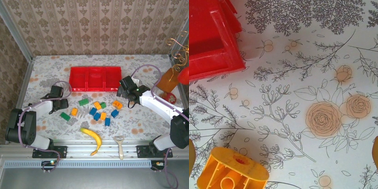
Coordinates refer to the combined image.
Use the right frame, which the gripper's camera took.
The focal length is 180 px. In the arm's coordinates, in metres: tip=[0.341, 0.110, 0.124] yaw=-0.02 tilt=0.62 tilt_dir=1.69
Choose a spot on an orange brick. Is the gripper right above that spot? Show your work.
Orange brick: at (232, 170)
Going straight down, the gripper lands at: (293, 127)
Offset right in the image ≈ -0.057 m
Offset up in the image ≈ -0.036 m
Image right, in the arm's axes = (cos(yaw), sin(yaw)) = (cos(-0.02), sin(-0.02)) = (1.000, -0.020)
Image up, in the arm's axes = (-sin(yaw), cos(yaw)) = (0.020, 1.000)
Move = offset right × image right + offset up × image up = -0.057 × (1.000, -0.020) + (-0.036) × (0.020, 1.000) = (-0.058, -0.035) m
New position = tip + move = (0.341, 0.110) + (-0.058, -0.035) = (0.283, 0.075) m
Length of the move = √((-0.058)² + (-0.035)²) = 0.068 m
Lined up (within 0.02 m)? 0.068 ≥ 0.02, so no
